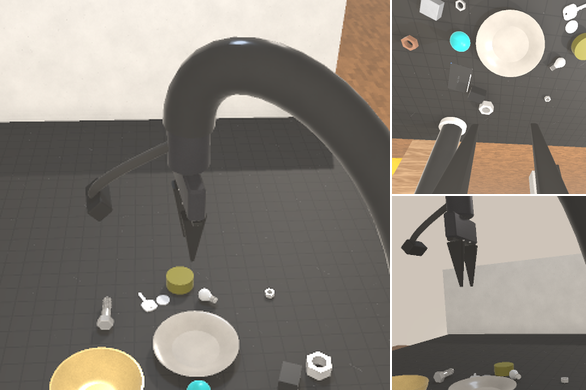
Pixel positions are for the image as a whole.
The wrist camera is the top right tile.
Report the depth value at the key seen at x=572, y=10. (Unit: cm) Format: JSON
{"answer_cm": 26.0}
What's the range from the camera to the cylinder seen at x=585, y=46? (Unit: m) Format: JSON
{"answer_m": 0.280}
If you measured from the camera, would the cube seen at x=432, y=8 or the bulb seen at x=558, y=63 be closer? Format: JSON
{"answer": "cube"}
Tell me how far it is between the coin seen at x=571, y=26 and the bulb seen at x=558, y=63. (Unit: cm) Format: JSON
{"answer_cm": 8.0}
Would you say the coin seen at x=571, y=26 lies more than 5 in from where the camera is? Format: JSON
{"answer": true}
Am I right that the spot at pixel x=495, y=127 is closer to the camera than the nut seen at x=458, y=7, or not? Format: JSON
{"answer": false}
